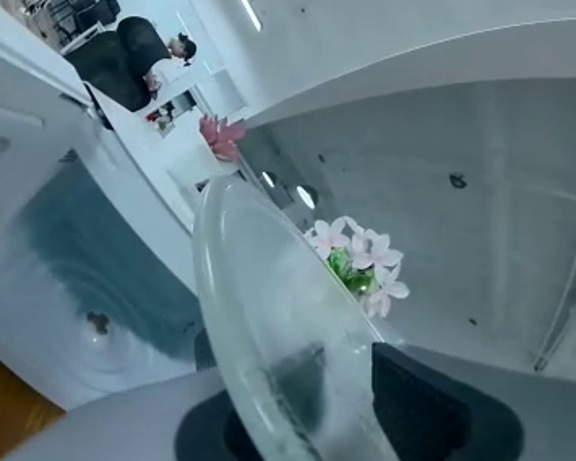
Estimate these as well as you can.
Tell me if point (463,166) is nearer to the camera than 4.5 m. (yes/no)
Yes
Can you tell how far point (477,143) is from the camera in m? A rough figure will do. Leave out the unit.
1.7
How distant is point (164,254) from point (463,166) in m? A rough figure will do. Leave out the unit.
2.6
